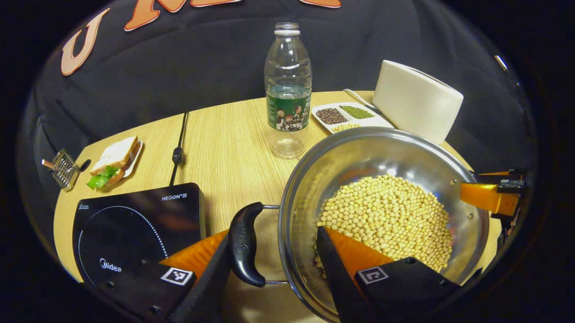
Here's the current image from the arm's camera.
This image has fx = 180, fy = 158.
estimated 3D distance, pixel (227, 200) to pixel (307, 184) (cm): 11.4
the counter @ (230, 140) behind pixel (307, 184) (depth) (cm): 13.7
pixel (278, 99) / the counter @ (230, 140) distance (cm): 15.2
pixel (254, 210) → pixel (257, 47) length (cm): 41.5
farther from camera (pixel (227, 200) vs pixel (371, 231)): pixel (227, 200)
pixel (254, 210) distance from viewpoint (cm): 14.4
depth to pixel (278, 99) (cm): 19.7
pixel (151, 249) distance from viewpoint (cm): 10.7
